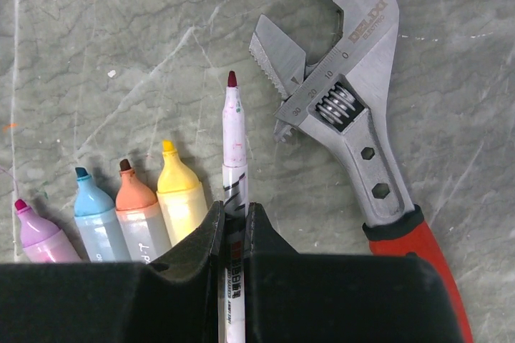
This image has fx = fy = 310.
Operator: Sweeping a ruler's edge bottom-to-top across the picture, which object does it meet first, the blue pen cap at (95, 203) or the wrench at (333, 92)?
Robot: the blue pen cap
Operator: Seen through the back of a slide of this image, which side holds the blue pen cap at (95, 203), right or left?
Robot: right
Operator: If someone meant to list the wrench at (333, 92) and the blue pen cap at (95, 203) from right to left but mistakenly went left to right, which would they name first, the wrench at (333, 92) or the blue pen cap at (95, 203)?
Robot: the blue pen cap
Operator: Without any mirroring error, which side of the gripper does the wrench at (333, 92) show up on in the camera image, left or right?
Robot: right
